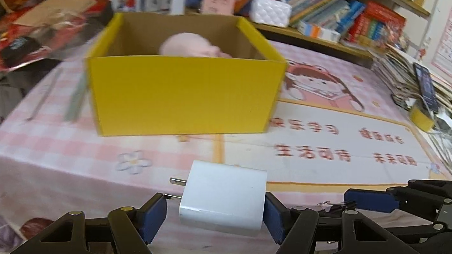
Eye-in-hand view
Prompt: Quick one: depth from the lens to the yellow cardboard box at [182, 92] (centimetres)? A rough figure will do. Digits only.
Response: 27

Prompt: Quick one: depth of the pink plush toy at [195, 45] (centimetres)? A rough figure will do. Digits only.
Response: 33

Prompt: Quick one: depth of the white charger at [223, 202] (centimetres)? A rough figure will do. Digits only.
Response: 13

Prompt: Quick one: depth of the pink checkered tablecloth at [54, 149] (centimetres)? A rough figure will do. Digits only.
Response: 27

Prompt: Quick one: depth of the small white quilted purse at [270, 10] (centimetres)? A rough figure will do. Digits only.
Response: 65

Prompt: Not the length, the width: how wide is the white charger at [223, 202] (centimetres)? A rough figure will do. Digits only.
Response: 5

